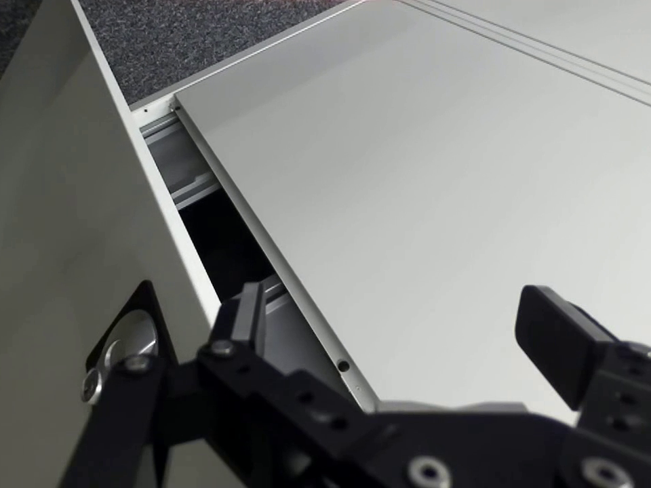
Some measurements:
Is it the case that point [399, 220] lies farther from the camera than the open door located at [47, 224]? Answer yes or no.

yes

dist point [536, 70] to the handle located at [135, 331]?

I'd say 890 mm.

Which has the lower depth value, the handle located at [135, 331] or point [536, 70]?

the handle located at [135, 331]

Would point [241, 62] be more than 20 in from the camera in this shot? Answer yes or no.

yes

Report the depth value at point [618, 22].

Point [618, 22] sits about 948 mm away.

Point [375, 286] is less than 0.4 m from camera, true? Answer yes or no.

no

